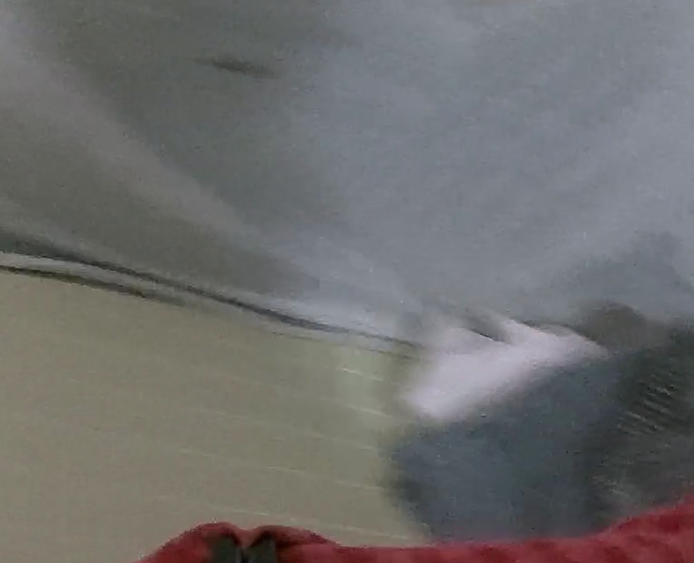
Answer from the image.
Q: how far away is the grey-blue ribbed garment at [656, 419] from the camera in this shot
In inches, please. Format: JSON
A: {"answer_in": 20.2}
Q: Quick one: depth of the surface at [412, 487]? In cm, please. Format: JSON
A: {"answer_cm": 51.7}
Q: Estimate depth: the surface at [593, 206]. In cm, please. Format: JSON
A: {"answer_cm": 71.5}
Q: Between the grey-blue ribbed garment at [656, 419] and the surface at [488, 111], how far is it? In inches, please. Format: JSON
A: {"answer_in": 12.0}
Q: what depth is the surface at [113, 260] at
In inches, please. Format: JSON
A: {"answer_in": 23.0}
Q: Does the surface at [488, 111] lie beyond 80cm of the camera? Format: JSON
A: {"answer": false}
